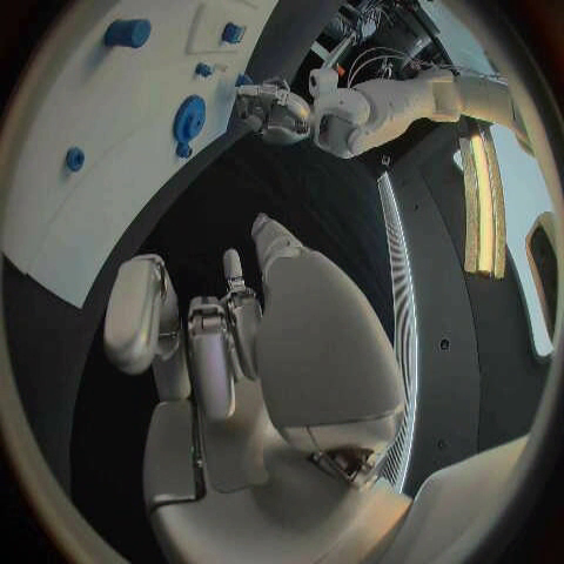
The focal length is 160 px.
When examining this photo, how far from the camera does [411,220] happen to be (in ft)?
4.943

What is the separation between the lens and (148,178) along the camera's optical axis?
16.0cm

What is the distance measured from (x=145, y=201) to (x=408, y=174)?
9.472 feet

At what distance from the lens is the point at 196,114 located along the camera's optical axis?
154mm

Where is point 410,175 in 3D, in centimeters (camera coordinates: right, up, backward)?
(195.8, 125.2, -164.3)

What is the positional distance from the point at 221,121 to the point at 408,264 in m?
1.963

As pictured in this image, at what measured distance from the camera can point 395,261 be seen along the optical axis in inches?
62.53

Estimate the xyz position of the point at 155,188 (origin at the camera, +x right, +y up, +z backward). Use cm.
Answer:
(-18.7, 11.6, -18.8)

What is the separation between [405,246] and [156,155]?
85.85 inches

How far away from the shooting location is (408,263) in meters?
1.424

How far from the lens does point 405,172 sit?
173.5cm

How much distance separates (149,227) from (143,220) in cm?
3.1

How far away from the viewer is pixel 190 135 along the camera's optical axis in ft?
0.558

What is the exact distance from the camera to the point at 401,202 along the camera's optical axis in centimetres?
172.3

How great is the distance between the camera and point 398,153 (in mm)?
1852

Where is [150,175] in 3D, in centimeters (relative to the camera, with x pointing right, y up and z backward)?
(-17.5, 11.9, -16.2)
